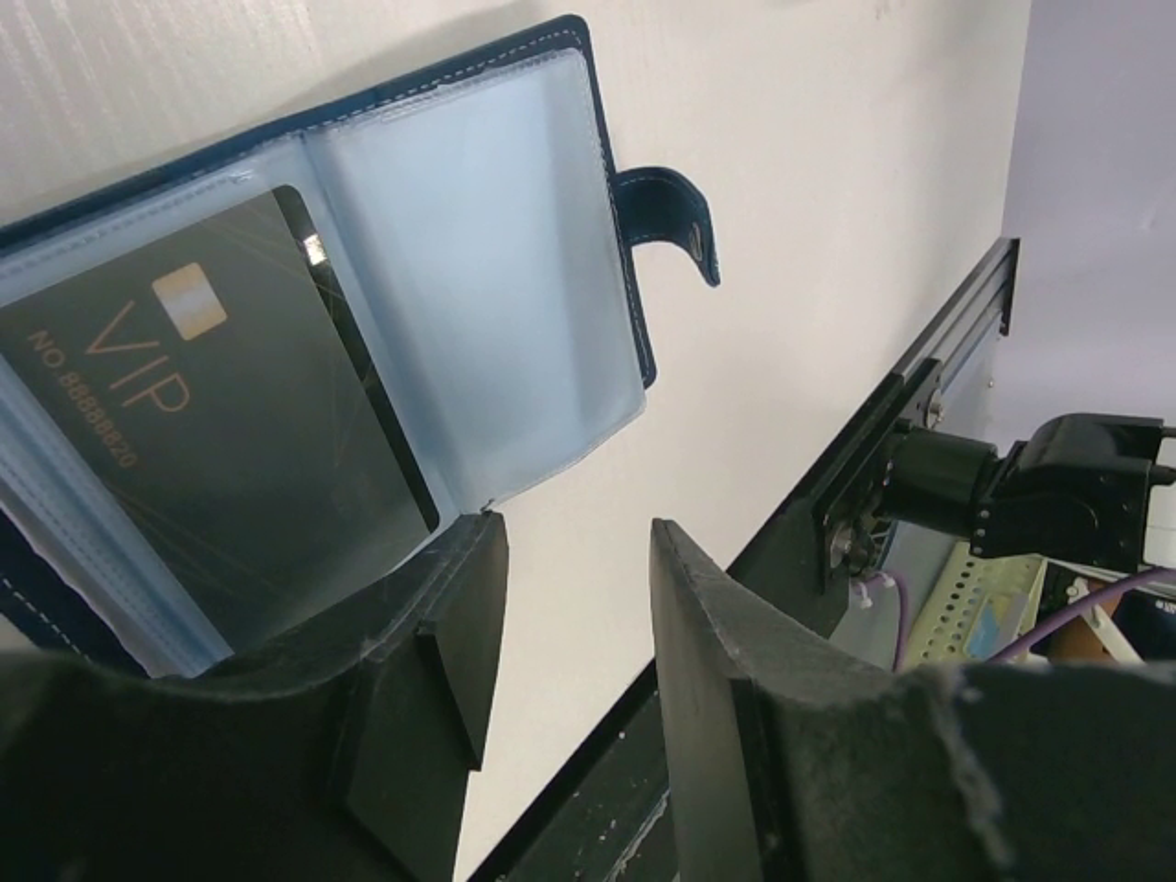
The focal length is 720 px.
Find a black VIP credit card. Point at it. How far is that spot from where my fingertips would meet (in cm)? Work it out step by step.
Where the fingertips would meet: at (573, 526), depth ≈ 15.0 cm
Black VIP credit card: at (203, 368), depth ≈ 12.4 cm
Forward = object depth - fingertip depth = 12.4 - 15.0 = -2.6 cm
Right of the fingertips ≈ -6.4 cm
Down from the fingertips ≈ -3.0 cm
Distance = √(forward² + right² + down²) = √((-2.6)² + (-6.4)² + (-3.0)²) = 7.5 cm
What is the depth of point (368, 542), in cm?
16.1
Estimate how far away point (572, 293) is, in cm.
17.4
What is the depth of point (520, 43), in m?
0.153
